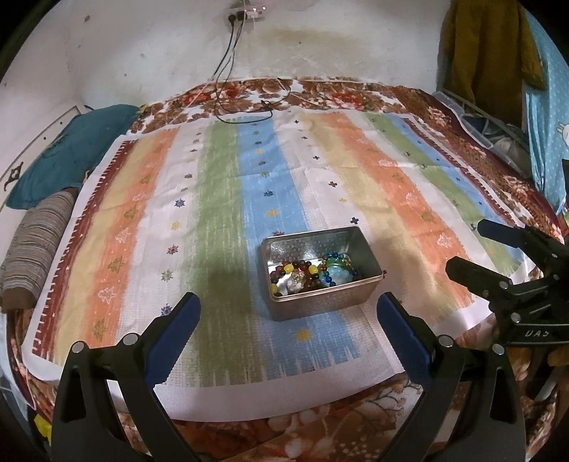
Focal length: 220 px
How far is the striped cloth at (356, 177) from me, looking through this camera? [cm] 48.2 centimeters.
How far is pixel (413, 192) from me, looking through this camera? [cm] 46.4 centimeters.
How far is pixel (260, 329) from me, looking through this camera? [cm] 26.3 centimeters.
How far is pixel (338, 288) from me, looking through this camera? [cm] 24.3 centimeters.
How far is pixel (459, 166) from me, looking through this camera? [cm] 59.1 centimeters.
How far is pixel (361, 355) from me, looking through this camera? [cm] 23.2 centimeters.
